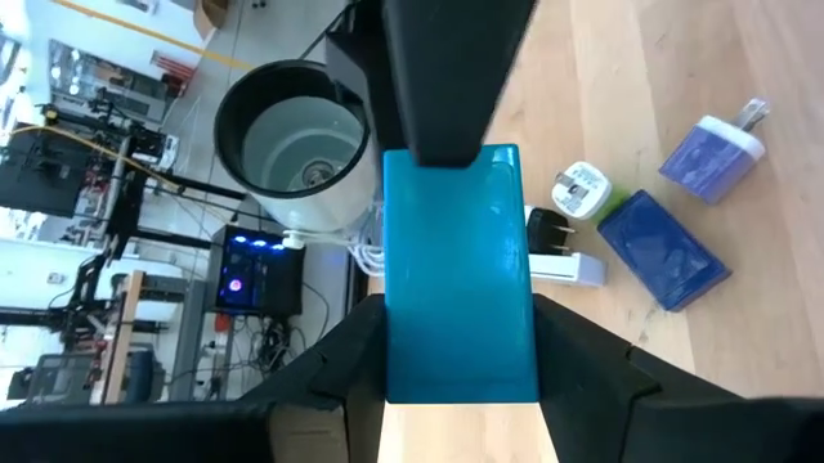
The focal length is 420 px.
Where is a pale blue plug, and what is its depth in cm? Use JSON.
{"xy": [711, 153], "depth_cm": 20.1}
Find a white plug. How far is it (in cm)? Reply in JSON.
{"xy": [581, 193], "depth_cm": 24.2}
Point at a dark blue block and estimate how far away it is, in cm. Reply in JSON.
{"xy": [663, 251], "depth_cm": 22.0}
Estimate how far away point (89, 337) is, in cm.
252.4
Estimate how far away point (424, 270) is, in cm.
9.9
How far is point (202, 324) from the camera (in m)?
2.39
